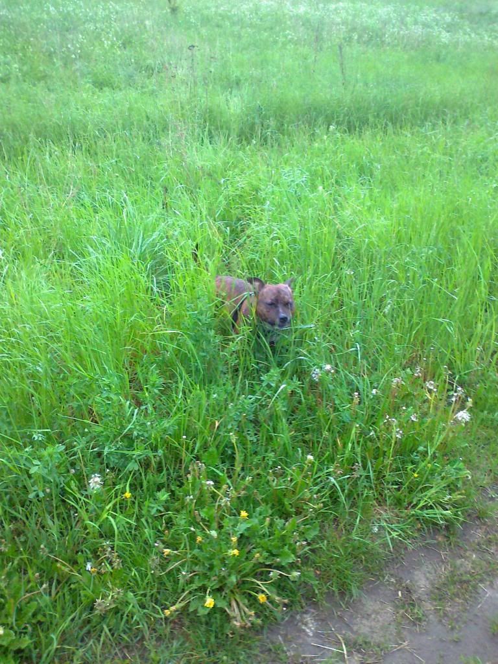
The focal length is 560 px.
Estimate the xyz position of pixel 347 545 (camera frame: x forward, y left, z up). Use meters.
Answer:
(2.75, -0.48, -1.04)

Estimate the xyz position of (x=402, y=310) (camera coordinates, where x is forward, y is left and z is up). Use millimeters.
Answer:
(3936, -1070, 147)

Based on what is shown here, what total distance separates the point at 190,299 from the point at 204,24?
9.48 m

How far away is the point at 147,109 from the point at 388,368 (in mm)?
4734

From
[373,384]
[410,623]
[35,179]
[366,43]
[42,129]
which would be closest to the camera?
[410,623]

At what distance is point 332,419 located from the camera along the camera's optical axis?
10.4 feet

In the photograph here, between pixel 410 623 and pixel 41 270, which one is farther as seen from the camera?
pixel 41 270

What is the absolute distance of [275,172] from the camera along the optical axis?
541cm

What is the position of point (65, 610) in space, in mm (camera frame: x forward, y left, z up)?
(2377, 772, -1174)

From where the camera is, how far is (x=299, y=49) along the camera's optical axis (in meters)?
9.80

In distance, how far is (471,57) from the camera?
35.2 feet

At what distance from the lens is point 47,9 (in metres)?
10.5

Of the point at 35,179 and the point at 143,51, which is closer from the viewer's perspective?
the point at 35,179

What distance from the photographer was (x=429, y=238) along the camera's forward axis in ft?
14.9

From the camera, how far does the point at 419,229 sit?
4586 mm

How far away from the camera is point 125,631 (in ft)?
7.82

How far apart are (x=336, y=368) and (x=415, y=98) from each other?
19.4 ft

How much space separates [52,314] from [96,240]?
1.00 m

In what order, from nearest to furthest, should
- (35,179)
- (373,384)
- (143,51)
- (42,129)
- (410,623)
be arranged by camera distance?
(410,623)
(373,384)
(35,179)
(42,129)
(143,51)

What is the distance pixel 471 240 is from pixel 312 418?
7.29ft

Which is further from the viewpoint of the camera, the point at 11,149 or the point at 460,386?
the point at 11,149

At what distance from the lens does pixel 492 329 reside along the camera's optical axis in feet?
12.9

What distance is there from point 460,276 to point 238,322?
173 centimetres
